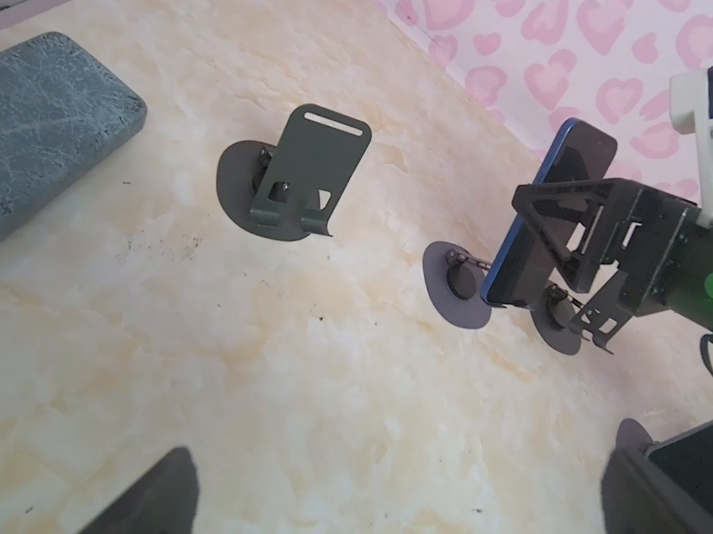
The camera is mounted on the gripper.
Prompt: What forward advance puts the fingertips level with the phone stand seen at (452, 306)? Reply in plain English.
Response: 10.3 in forward.

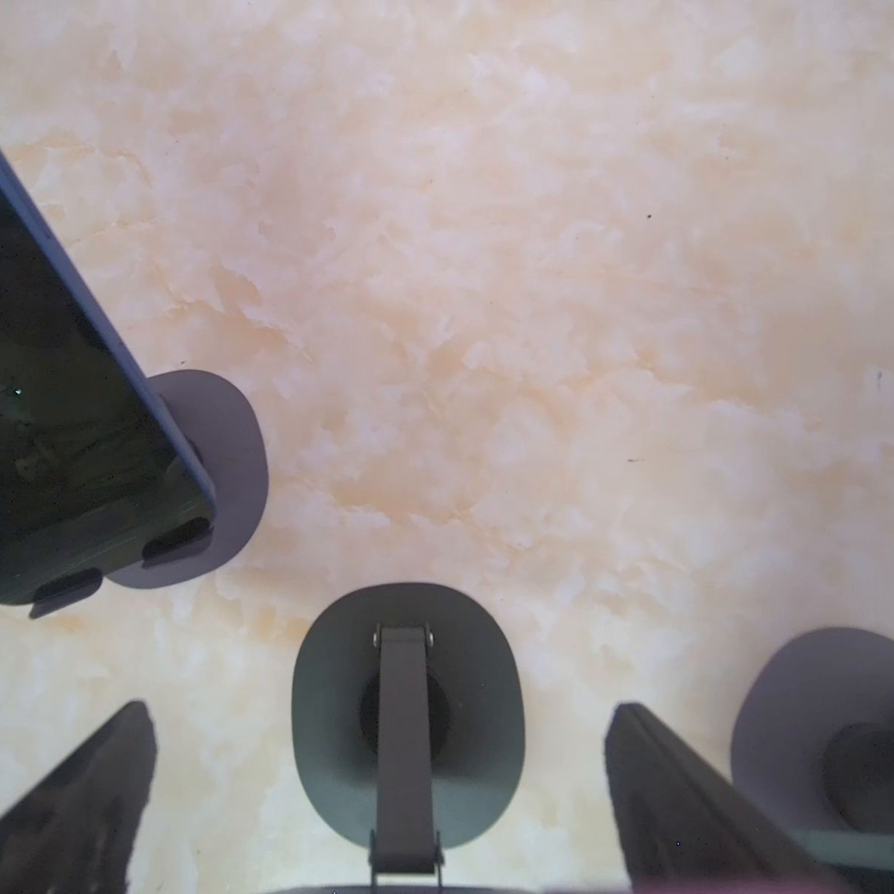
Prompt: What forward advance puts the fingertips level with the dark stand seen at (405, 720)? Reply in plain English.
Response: 1.5 in forward.

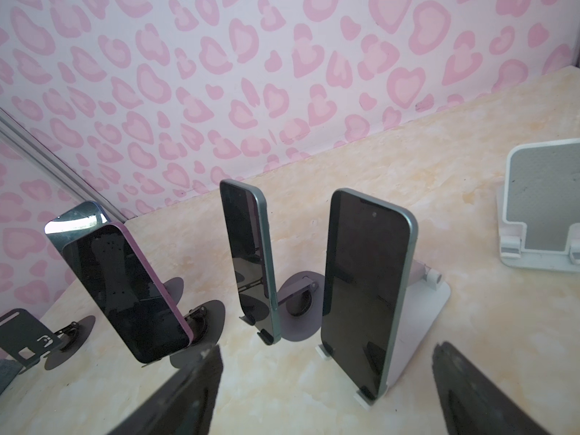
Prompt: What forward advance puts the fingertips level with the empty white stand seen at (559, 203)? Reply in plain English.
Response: 4.8 in forward.

